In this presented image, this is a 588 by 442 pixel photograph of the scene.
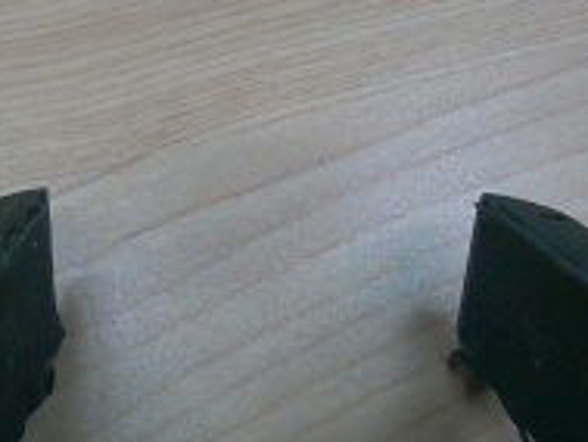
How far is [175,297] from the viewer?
106mm

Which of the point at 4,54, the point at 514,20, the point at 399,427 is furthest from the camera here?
the point at 514,20

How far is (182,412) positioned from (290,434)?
0.63 inches

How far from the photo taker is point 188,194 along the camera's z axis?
0.378 ft

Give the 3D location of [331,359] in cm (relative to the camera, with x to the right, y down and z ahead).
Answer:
(0.5, 2.1, 10.5)

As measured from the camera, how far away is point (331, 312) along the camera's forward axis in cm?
10.8

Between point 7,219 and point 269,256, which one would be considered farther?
point 269,256

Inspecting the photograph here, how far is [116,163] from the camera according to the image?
11.6 centimetres

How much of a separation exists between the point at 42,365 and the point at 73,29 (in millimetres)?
76

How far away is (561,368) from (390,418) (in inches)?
1.18

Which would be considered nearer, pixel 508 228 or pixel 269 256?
pixel 508 228

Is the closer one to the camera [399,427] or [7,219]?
[7,219]

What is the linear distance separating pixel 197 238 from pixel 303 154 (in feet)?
0.083

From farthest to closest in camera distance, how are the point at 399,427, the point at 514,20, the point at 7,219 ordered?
the point at 514,20, the point at 399,427, the point at 7,219

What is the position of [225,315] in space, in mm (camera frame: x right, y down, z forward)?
(-11, 15, 106)

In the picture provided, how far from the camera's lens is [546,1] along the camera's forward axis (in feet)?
0.487

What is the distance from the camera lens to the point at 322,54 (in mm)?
134

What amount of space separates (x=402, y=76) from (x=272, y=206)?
0.130 feet

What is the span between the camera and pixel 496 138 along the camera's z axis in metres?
0.129

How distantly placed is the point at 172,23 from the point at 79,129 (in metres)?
0.031

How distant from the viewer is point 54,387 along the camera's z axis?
0.316ft

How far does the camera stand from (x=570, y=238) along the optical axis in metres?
0.083

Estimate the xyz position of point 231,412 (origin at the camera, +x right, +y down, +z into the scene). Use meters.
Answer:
(-0.009, 0.028, 0.099)
